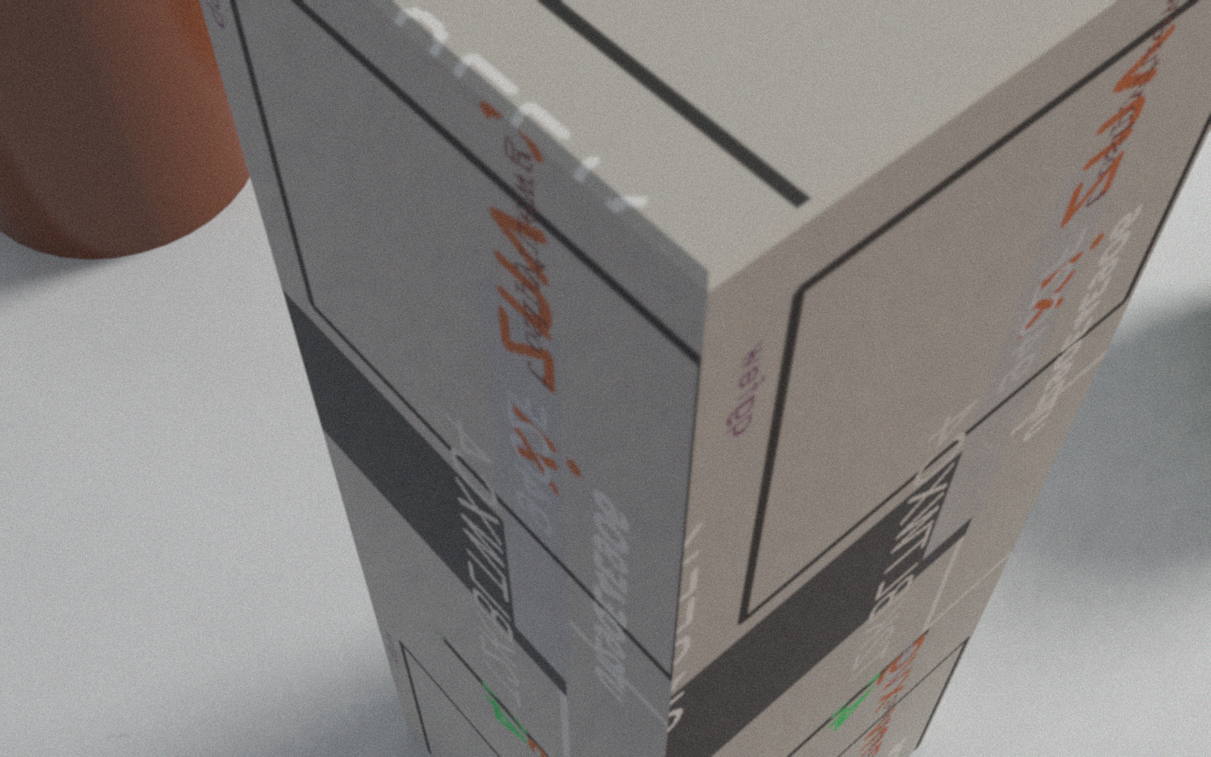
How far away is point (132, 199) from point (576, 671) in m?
0.215

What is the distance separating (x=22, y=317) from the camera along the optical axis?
34.5cm

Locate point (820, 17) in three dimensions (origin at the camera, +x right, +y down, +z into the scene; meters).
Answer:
(0.016, -0.026, 0.108)

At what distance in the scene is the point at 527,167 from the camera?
105 mm

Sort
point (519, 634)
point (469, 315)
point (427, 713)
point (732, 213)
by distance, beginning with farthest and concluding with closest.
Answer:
point (427, 713)
point (519, 634)
point (469, 315)
point (732, 213)

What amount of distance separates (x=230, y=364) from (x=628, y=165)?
253 millimetres

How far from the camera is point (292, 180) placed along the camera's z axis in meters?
0.149

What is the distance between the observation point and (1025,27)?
107 mm

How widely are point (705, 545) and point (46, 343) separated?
255 mm

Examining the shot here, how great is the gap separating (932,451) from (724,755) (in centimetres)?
4.9

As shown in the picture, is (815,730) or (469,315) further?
(815,730)

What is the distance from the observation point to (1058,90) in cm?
11.4

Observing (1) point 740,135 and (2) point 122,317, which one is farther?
(2) point 122,317

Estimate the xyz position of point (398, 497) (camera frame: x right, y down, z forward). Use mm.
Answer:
(-26, 15, 189)

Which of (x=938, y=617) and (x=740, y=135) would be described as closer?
(x=740, y=135)

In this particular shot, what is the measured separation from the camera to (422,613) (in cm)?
21.8

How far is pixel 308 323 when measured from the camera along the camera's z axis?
176 millimetres

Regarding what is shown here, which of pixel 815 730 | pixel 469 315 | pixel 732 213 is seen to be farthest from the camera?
pixel 815 730

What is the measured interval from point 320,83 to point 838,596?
81 mm

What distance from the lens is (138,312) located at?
1.134 feet

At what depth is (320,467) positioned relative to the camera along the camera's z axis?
322 millimetres

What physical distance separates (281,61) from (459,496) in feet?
0.181

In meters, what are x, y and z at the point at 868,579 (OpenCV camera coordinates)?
(0.030, 0.023, 0.172)
